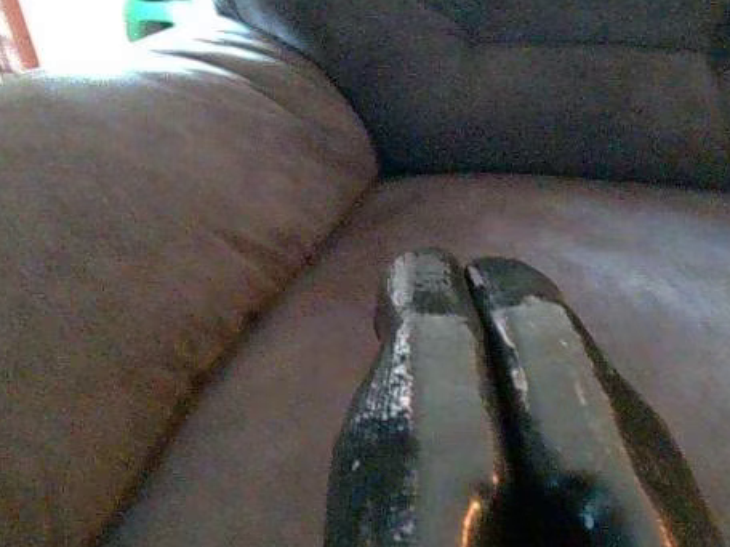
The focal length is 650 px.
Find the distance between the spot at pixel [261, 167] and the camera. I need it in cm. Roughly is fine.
Roughly 48 centimetres.
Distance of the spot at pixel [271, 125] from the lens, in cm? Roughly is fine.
Roughly 52 centimetres.
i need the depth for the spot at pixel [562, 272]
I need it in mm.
Roughly 428 millimetres.
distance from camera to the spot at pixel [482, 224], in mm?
Roughly 506 millimetres.
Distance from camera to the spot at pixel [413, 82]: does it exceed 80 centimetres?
No.
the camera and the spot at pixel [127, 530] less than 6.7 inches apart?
No.
